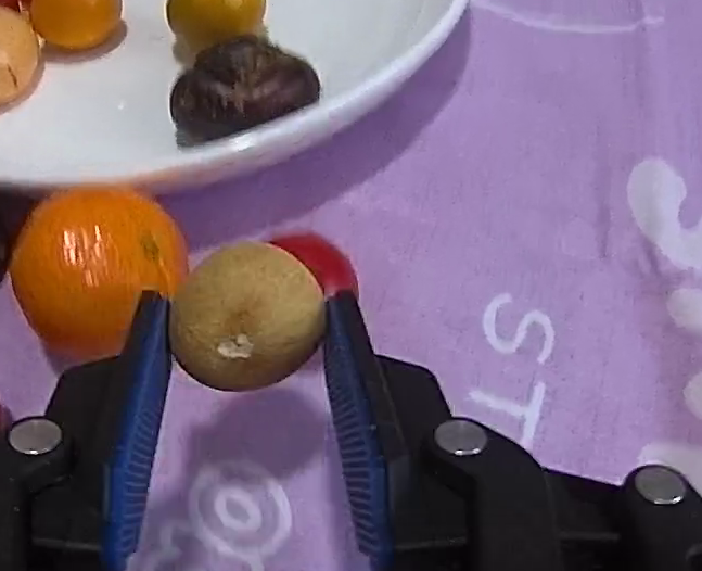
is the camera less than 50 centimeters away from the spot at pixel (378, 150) yep
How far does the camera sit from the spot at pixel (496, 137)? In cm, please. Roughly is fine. The spot at pixel (496, 137) sits about 22 centimeters away.
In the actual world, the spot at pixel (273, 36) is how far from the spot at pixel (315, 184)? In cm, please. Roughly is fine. It comes to 8 centimeters.
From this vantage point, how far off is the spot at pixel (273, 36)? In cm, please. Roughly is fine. Maybe 25 centimeters.
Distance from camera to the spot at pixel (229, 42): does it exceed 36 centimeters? nope
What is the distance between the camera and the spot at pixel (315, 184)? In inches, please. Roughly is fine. The depth is 9 inches.
